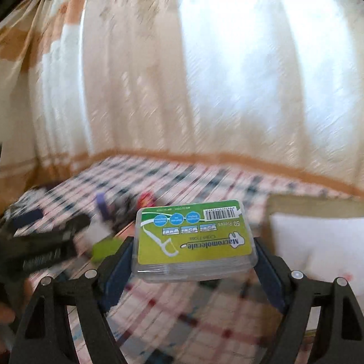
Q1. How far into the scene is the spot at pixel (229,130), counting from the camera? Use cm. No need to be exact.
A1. 41 centimeters

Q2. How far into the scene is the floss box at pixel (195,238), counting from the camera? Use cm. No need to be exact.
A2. 10 centimeters

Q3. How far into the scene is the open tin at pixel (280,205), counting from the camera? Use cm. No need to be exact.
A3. 23 centimeters

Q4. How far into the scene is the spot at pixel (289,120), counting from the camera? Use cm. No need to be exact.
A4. 30 centimeters

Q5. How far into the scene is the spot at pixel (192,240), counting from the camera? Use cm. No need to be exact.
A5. 10 centimeters

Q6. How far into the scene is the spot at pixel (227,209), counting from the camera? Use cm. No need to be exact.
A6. 11 centimeters

